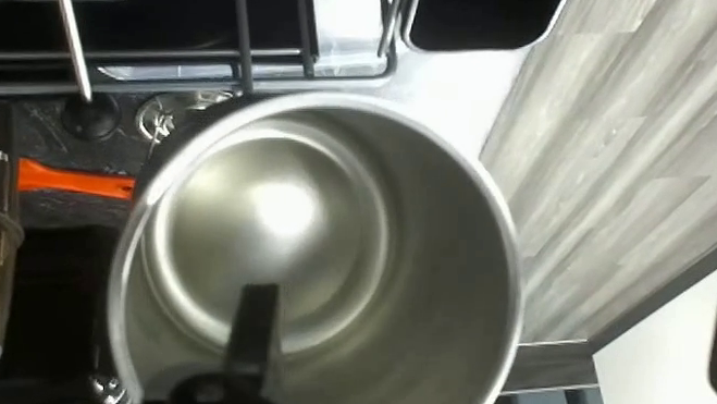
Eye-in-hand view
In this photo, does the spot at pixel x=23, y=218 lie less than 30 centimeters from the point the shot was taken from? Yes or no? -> No
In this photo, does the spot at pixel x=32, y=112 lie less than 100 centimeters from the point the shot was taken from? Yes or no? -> Yes
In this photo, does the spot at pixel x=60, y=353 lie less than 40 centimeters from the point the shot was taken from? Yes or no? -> No
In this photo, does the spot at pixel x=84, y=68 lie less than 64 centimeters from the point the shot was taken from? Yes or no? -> Yes
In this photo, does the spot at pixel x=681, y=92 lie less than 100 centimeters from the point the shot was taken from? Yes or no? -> No
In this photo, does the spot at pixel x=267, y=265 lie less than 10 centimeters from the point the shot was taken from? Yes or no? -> No
